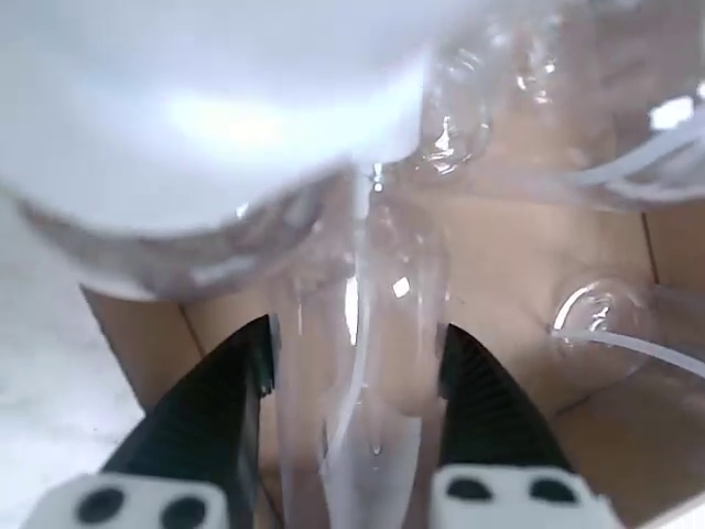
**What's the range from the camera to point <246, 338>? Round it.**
5 inches

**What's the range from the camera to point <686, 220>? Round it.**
6 inches

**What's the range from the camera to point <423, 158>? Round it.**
6 inches

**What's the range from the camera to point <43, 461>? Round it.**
6 inches

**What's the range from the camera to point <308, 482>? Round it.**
6 inches

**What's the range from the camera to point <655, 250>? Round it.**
7 inches

